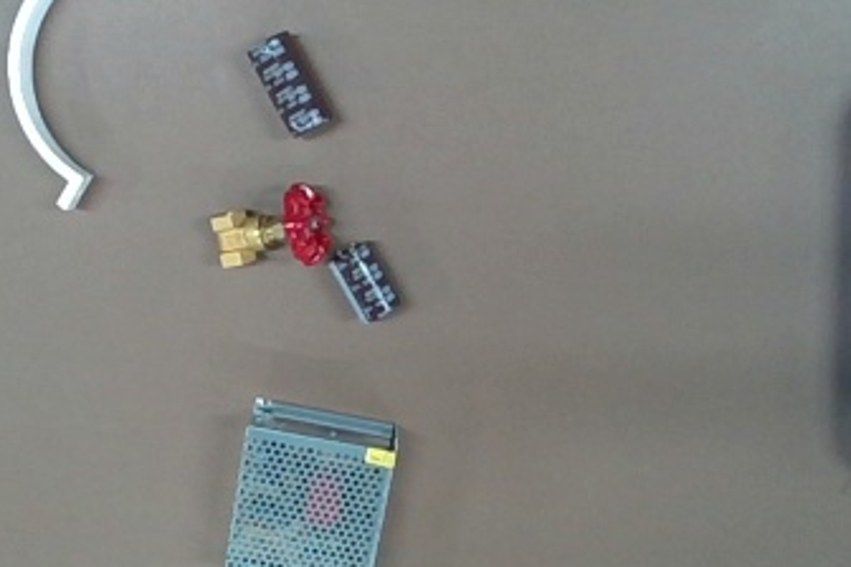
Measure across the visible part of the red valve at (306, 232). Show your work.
True size ≈ 4.9 cm
Edge pixels: (306, 186), (306, 264)
Apparent size = 264 - 186 = 78 px
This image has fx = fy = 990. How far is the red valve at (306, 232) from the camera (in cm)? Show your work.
Depth = focal length × true size / apparent size = 990 × 4.9 / 78 = 62.2 cm
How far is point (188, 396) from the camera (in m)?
0.677
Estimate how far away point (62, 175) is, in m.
0.629
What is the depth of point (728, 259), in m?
0.631
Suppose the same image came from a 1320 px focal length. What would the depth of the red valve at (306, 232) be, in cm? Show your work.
Depth = focal length × true size / apparent size = 1320 × 4.9 / 78 = 82.9 cm
